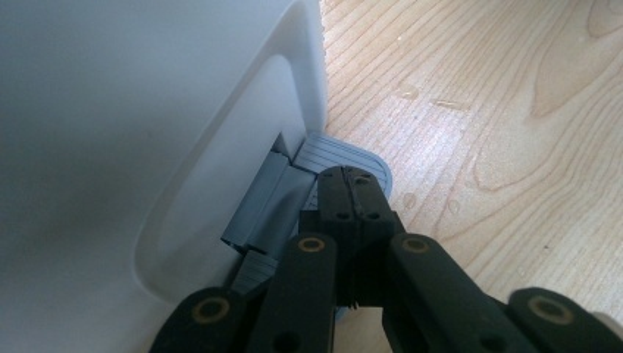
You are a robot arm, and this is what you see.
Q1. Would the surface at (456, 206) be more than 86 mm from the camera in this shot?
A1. yes

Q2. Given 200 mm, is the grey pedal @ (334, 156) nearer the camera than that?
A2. yes

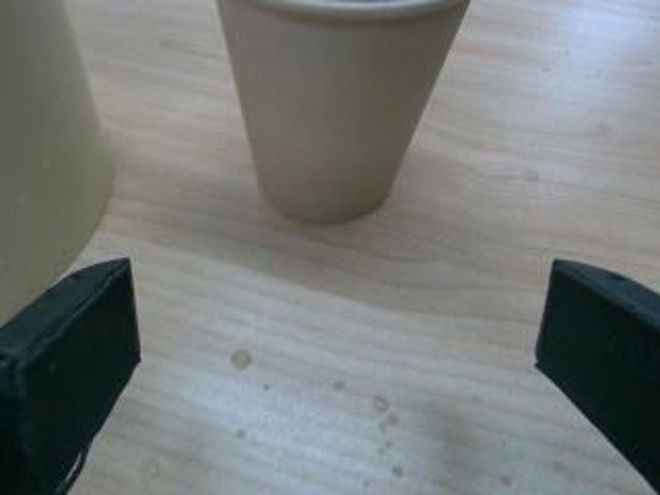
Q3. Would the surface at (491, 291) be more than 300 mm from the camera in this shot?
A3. no

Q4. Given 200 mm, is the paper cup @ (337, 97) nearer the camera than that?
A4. yes

